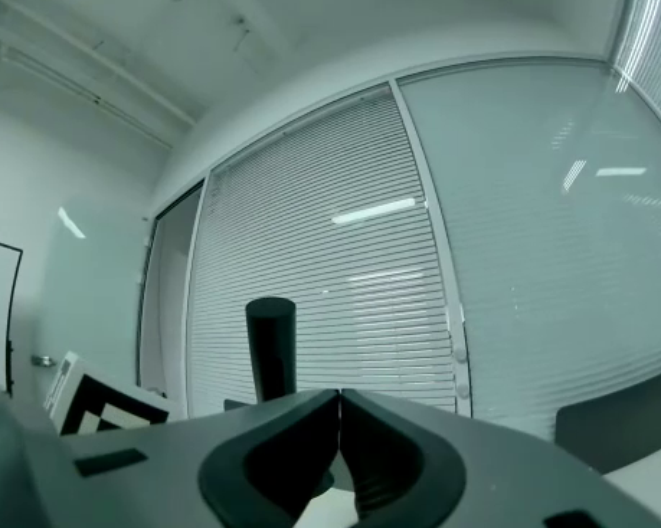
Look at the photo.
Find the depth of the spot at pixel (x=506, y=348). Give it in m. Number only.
0.433

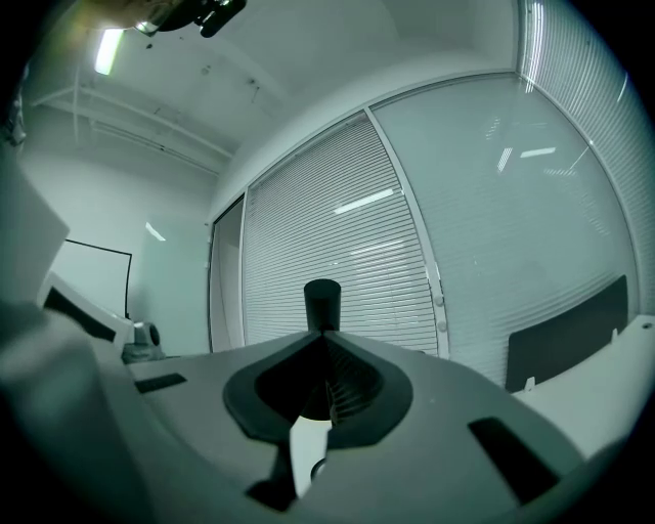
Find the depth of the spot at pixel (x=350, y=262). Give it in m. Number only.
0.710

